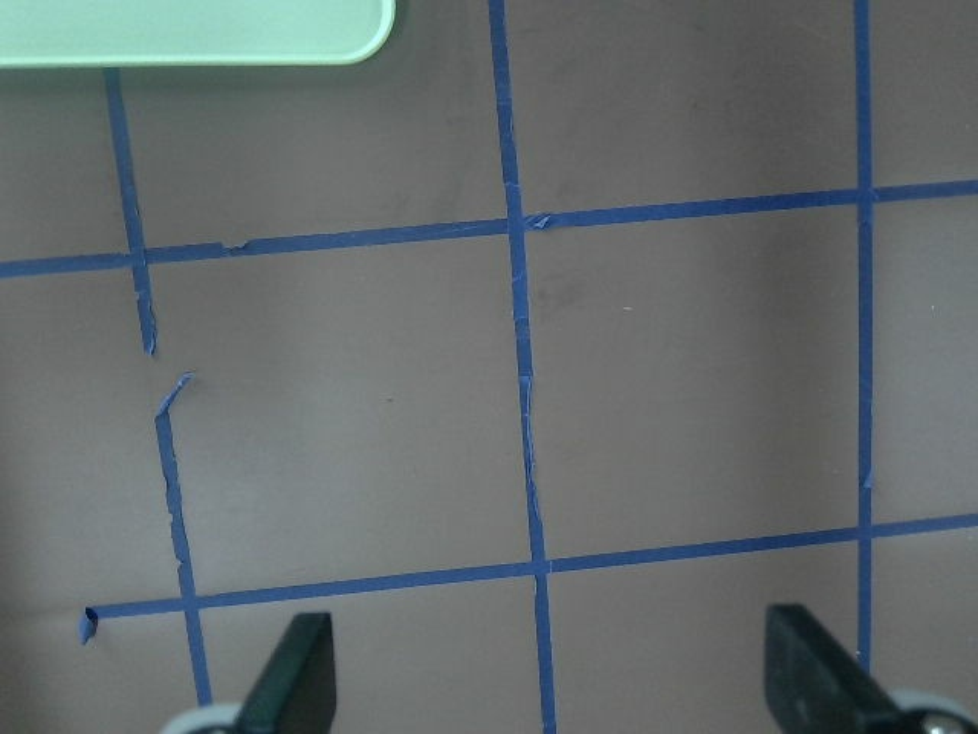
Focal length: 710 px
- Side offset from my fingertips to the mint-green rectangular tray at 184,31?
- 8.0 inches to the left
- How far is the mint-green rectangular tray at 184,31 beyond where the jaws currently end, along the gripper axis?
- 11.6 inches
- Please tell me how far I should go up or down in the tool frame to center on the mint-green rectangular tray at 184,31.
- 9.2 inches up
